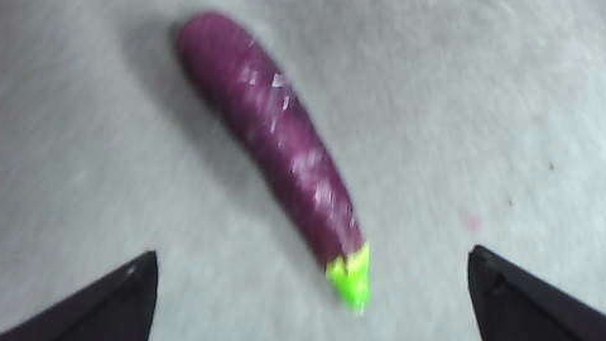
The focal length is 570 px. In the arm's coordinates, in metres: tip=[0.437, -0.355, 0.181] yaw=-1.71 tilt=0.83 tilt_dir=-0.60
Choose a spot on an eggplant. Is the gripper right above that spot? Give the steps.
Eggplant: pixel (270, 152)
Spot straight below the gripper: (166, 320)
Offset right in the image ≈ 0.037 m
Offset up in the image ≈ 0.079 m
Image right, in the arm's axes = (cos(yaw), sin(yaw)) = (cos(-1.71), sin(-1.71)) = (-0.139, -0.990)
Image up, in the arm's axes = (-sin(yaw), cos(yaw)) = (0.990, -0.139)
Move = offset right × image right + offset up × image up = 0.037 × (-0.139, -0.990) + 0.079 × (0.990, -0.139) = (0.073, -0.048) m
Goal = tip + move = (0.437, -0.355) + (0.073, -0.048) = (0.510, -0.403) m
Length of the move = √(0.073² + (-0.048)²) = 0.087 m
Lined up (within 0.02 m)? 0.087 ≥ 0.02, so no
